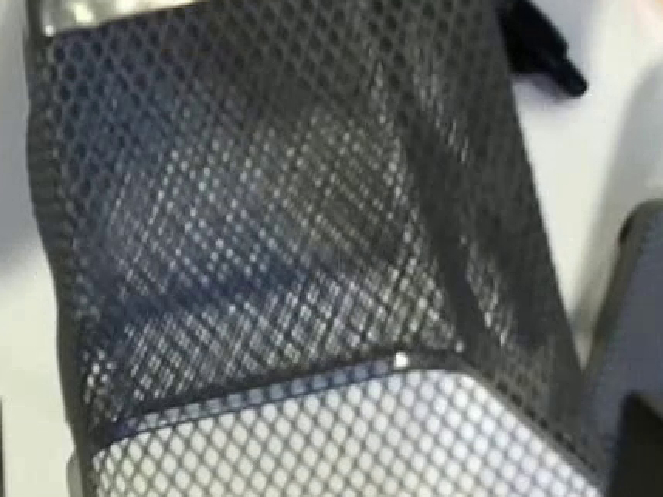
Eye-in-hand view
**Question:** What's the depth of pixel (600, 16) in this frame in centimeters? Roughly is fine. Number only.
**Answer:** 27

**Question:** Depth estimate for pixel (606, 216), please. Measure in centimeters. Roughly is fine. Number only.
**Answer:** 29

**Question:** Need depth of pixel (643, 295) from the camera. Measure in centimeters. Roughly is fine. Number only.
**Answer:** 29

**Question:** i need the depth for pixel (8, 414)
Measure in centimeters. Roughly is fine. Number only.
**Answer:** 27

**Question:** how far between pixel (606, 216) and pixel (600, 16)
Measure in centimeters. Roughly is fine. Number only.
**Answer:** 5

